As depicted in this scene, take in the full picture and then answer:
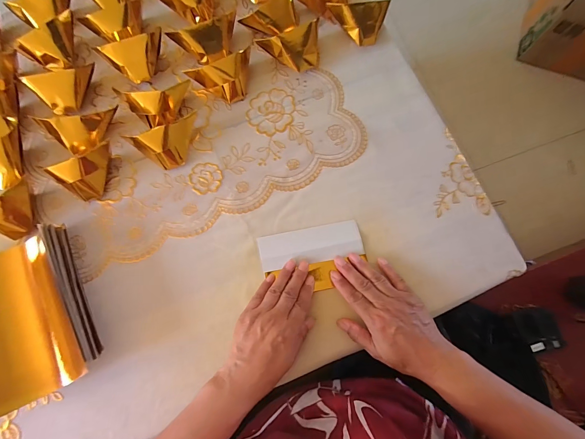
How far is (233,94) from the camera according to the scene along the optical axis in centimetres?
43.8

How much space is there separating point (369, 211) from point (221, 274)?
21.8 centimetres

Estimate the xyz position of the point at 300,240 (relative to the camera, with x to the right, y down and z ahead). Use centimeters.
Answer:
(1.0, 2.8, 39.8)

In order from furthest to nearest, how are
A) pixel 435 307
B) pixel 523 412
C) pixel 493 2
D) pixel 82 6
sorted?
pixel 493 2
pixel 82 6
pixel 435 307
pixel 523 412

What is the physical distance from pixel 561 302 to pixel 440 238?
1.277ft

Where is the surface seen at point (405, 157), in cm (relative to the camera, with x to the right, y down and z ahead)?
(16.4, -9.0, 42.8)

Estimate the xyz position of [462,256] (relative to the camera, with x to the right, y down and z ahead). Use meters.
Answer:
(0.228, 0.049, 0.394)

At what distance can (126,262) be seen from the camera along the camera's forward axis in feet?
1.276

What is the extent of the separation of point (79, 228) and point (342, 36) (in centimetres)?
47.6

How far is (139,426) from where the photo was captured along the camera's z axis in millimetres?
346

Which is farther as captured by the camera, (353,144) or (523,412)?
(353,144)

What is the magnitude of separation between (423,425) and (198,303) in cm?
30.9

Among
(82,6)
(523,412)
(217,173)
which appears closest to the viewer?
(523,412)

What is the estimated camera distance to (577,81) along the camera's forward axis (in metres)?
1.049

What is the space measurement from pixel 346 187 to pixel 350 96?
5.76 inches

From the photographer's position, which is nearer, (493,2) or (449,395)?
(449,395)

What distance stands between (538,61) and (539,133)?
25.9 cm

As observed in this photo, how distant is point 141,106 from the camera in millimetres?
406

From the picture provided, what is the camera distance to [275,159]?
0.424m

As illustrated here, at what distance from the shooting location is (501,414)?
28.1 cm

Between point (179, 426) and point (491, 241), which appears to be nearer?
point (179, 426)

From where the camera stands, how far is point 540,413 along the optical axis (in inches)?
10.82

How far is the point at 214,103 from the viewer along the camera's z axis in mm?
441
